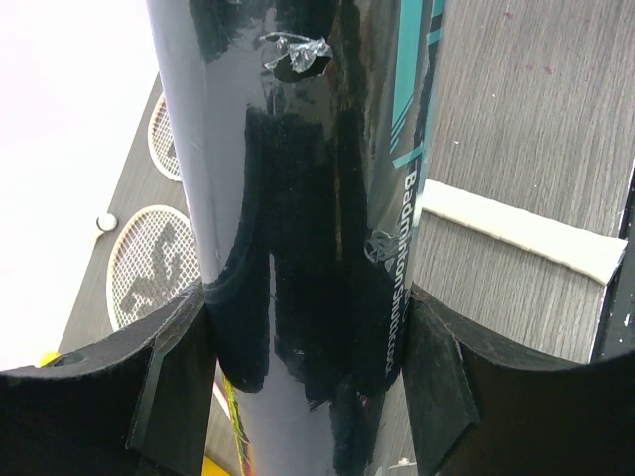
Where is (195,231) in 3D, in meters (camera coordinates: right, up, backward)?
(-0.032, 0.002, -0.101)

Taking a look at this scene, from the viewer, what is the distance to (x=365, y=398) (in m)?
0.119

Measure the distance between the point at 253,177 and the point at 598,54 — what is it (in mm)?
339

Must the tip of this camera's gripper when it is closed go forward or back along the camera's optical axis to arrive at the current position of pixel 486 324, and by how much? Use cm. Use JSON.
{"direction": "forward", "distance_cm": 14.4}

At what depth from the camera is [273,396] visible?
4.51 inches

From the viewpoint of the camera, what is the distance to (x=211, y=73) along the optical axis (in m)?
0.072

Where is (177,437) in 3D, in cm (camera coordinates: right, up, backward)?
(-3.4, -4.8, -9.4)

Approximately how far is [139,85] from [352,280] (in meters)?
0.741

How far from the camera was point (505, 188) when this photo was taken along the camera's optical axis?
1.016 feet

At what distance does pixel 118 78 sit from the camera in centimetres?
66.5

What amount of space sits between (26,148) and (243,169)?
2.204 feet

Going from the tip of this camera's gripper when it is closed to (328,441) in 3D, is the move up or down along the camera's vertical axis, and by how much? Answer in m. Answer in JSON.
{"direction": "down", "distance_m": 0.047}

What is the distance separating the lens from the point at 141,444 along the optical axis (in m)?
0.075

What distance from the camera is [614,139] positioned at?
0.276 meters

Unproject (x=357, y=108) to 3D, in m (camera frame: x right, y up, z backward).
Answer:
(0.007, 0.025, -0.073)

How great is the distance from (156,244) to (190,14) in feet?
1.739

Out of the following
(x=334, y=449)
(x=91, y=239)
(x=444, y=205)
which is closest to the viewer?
(x=334, y=449)

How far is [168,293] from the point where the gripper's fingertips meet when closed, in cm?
41.2

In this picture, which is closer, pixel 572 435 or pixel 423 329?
pixel 572 435

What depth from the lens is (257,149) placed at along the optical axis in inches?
3.03

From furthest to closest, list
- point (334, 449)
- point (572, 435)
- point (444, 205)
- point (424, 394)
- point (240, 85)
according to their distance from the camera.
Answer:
point (444, 205), point (334, 449), point (424, 394), point (240, 85), point (572, 435)

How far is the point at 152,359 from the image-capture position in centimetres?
8.1

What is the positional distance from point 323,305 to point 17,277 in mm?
697

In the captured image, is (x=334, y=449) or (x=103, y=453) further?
(x=334, y=449)

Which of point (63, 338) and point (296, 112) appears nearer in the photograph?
point (296, 112)

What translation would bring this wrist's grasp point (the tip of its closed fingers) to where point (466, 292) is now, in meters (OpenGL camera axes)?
(0.120, -0.023, -0.158)

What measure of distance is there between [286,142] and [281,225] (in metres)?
0.019
